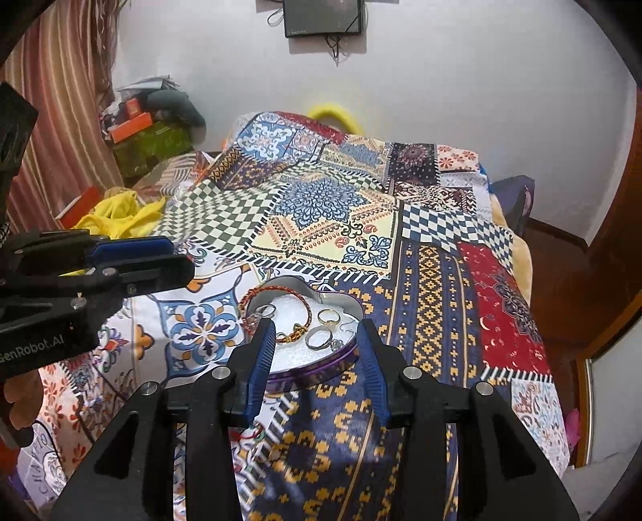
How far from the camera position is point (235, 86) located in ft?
3.93

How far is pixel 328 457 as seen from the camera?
0.443ft

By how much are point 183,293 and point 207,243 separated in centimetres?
8.6

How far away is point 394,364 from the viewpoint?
0.08 meters

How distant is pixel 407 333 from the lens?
0.667 feet

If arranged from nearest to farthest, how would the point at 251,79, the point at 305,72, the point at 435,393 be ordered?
the point at 435,393 → the point at 305,72 → the point at 251,79

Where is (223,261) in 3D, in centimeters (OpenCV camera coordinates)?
(-10.9, -0.4, 28.9)

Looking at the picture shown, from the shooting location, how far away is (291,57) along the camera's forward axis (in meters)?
1.00

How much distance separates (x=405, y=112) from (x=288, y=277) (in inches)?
50.89

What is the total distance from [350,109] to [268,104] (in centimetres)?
49.2

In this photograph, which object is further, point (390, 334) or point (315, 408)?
point (390, 334)

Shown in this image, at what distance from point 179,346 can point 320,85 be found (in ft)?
4.60

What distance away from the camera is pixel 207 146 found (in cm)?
157.4

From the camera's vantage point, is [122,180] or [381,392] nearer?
[381,392]

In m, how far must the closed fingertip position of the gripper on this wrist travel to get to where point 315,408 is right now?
0.08

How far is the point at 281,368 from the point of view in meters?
0.16

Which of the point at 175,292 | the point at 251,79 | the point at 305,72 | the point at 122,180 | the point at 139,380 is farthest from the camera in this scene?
the point at 122,180

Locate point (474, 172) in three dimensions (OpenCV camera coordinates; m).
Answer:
(0.409, -0.233, 0.498)

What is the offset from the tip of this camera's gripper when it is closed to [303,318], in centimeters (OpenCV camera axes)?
(-0.9, 0.9, 7.9)

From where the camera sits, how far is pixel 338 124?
3.982 ft

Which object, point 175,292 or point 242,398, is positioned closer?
point 242,398

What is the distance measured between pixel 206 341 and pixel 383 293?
18.0 centimetres

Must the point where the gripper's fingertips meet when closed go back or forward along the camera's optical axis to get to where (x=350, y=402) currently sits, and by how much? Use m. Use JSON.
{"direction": "forward", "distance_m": 0.035}

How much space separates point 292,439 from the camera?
0.484 feet

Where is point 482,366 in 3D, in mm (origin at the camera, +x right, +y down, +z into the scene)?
(147, 88, 165)

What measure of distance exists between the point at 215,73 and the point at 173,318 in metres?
1.65

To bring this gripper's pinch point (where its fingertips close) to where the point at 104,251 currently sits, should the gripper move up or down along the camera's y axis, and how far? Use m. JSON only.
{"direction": "up", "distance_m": 0.044}
